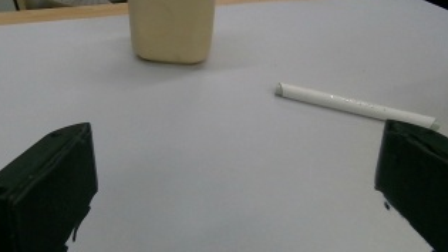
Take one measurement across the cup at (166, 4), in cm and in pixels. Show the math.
Actual span ≈ 7.9 cm
Opposite edges: (128, 4), (214, 4)
Apparent span = 214 - 128 = 86 px
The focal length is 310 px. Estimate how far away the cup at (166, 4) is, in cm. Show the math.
Depth = focal length · actual span / apparent span = 310 · 7.9 / 86 = 28.5 cm
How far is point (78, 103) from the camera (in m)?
0.270
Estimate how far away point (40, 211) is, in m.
0.065
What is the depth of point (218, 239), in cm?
18.4
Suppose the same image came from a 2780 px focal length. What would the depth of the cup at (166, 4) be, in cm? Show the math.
Depth = focal length · actual span / apparent span = 2780 · 7.9 / 86 = 255.4 cm
